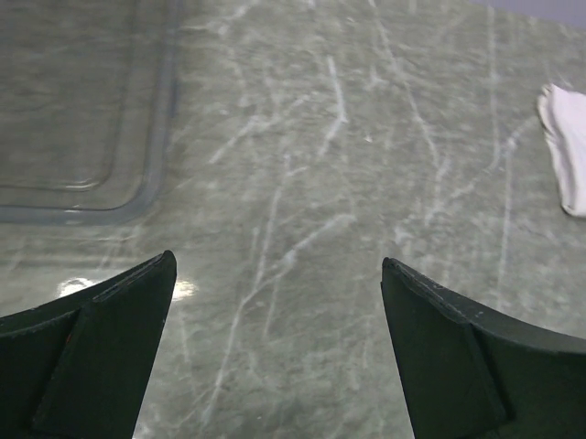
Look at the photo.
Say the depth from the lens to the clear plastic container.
368mm.
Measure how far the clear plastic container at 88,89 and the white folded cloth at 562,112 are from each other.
637mm.
